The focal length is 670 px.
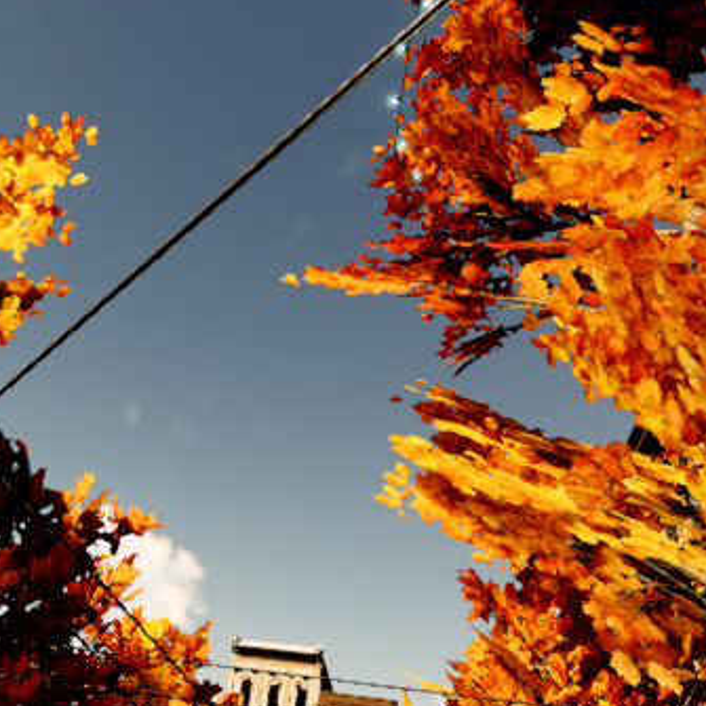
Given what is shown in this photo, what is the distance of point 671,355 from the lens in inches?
114

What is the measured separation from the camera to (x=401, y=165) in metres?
8.53

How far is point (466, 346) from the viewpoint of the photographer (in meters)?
8.70

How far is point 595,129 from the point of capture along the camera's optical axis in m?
2.54

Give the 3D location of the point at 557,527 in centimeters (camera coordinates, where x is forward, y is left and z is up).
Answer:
(478, -130, -113)

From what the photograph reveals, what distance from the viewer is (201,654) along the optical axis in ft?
75.7

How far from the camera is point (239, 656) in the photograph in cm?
4034

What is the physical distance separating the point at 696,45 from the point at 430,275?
6.13 metres

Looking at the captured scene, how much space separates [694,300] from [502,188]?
5186mm

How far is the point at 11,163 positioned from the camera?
7.42 m

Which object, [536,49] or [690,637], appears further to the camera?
[690,637]

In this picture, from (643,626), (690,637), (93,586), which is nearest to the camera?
(643,626)

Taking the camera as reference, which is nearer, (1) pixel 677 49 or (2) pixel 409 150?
(2) pixel 409 150

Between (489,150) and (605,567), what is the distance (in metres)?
4.80

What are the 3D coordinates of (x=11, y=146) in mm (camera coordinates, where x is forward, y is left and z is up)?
(7340, 4047, 2457)

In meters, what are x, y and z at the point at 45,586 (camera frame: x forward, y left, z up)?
(13.68, 6.52, -4.90)

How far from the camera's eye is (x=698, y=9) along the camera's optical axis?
7.42m

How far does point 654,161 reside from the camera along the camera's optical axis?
2.61 m

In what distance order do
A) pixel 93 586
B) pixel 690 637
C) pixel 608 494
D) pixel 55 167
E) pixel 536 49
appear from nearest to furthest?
pixel 608 494 < pixel 55 167 < pixel 536 49 < pixel 690 637 < pixel 93 586

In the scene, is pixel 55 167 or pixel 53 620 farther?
pixel 53 620

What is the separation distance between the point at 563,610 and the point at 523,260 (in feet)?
13.2

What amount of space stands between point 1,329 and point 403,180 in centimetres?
550

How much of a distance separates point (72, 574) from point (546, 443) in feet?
37.5
